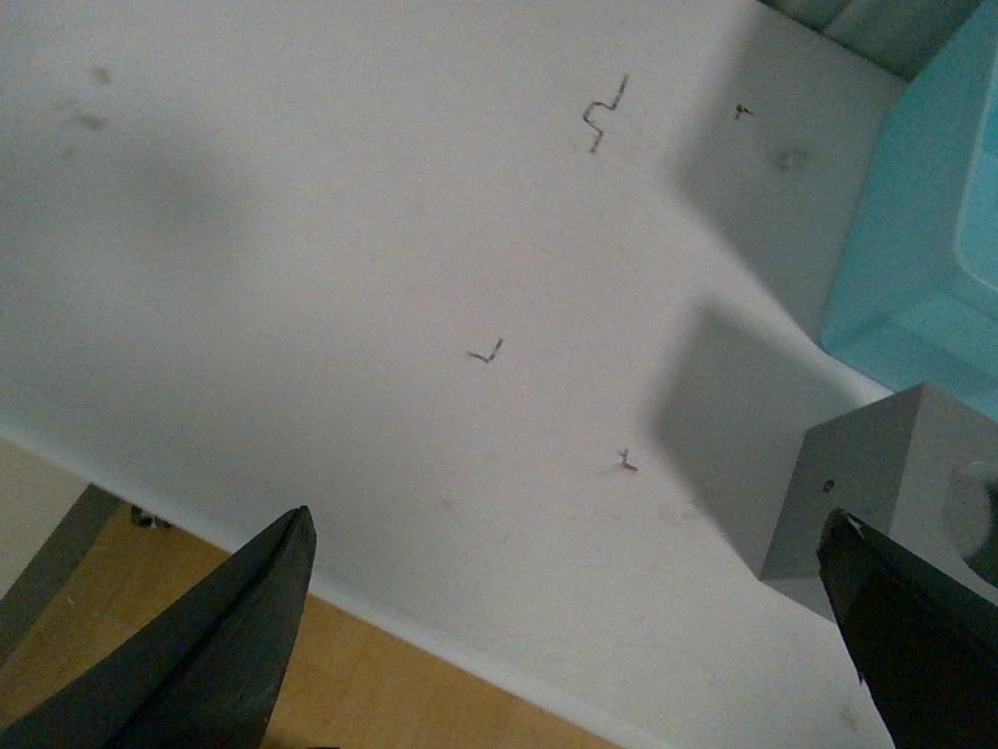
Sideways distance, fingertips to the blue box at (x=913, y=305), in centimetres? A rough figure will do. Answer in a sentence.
In the left-right direction, the blue box is displaced from the claw by 19 cm to the right.
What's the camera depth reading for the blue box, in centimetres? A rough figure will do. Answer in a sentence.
The blue box has a depth from the camera of 29 cm.
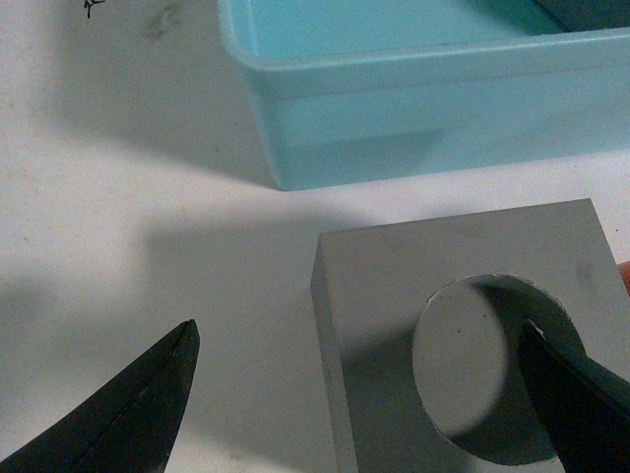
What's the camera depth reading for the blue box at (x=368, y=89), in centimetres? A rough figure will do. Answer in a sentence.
The blue box has a depth from the camera of 12 cm.
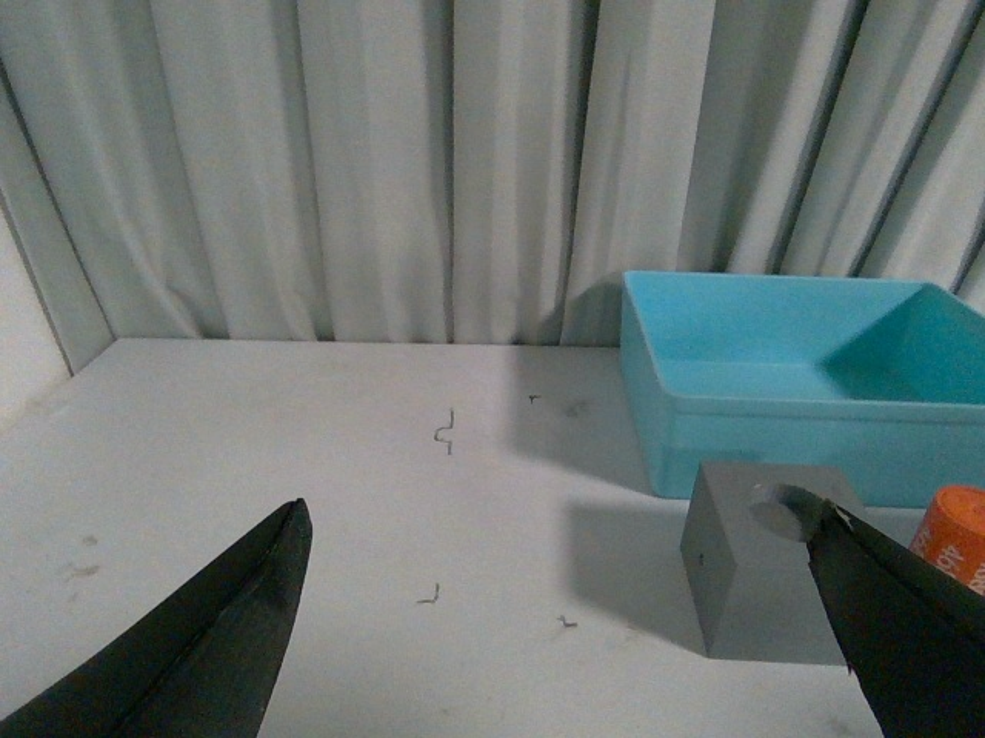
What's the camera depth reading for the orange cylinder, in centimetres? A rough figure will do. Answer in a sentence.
The orange cylinder has a depth from the camera of 36 cm.
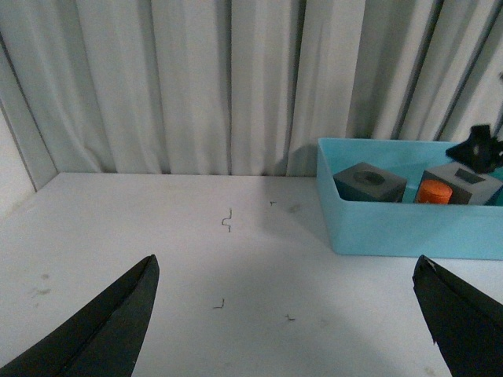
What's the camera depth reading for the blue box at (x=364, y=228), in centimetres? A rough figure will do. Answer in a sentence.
The blue box has a depth from the camera of 45 cm.
